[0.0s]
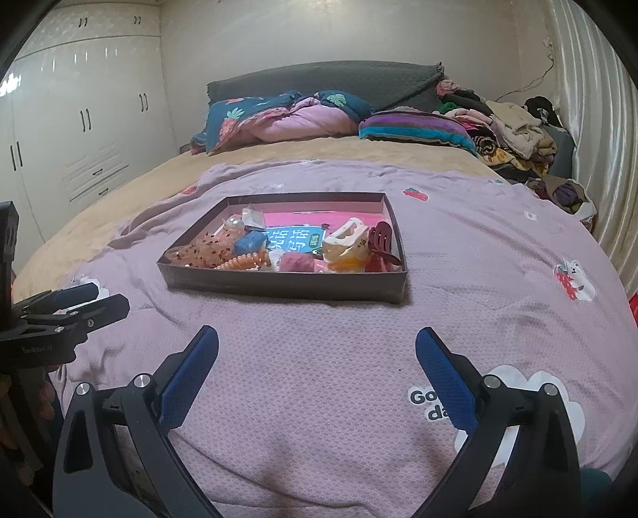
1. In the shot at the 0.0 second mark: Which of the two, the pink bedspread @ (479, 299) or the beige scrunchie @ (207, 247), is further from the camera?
the beige scrunchie
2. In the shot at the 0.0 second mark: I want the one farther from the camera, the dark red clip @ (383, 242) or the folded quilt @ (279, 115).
the folded quilt
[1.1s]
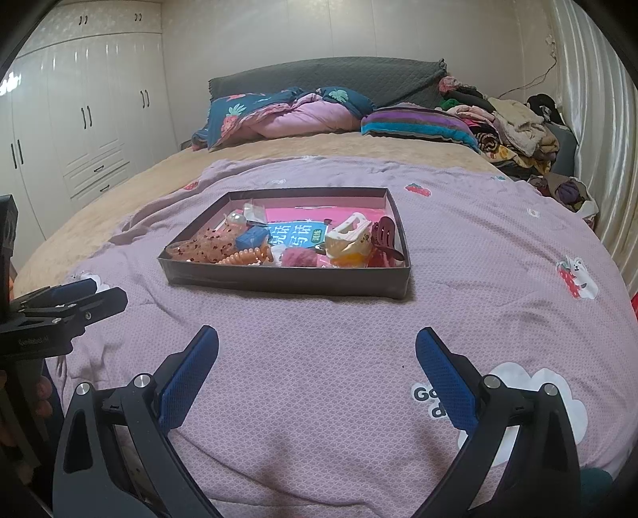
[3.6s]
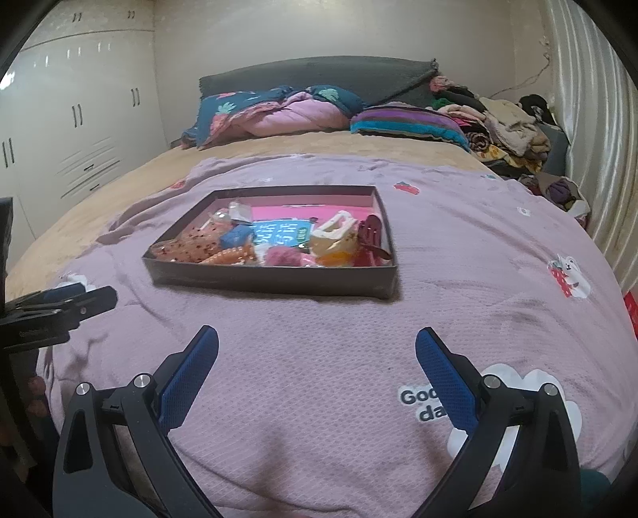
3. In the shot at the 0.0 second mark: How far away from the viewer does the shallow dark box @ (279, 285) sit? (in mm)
249 millimeters
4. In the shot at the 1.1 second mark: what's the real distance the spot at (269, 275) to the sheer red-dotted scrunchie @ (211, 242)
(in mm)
118 millimeters
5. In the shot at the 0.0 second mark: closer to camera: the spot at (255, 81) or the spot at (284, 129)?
the spot at (284, 129)
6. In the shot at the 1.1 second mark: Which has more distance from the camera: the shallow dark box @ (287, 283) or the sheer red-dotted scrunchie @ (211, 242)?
the sheer red-dotted scrunchie
